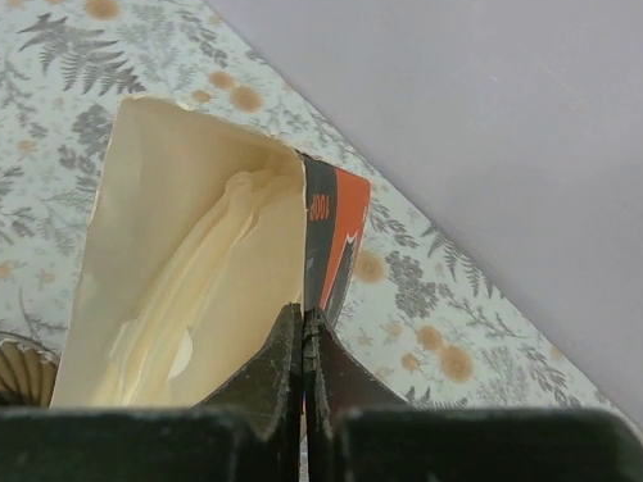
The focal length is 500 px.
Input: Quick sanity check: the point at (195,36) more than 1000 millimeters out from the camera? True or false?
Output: false
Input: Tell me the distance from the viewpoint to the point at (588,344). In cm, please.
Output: 59.3 centimeters
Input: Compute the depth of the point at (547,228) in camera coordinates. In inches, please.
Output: 21.3 inches
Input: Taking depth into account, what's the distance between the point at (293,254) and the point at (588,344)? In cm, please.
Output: 56.0 centimeters
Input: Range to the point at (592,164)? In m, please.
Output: 0.469 meters
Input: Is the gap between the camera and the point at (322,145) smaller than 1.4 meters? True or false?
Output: true
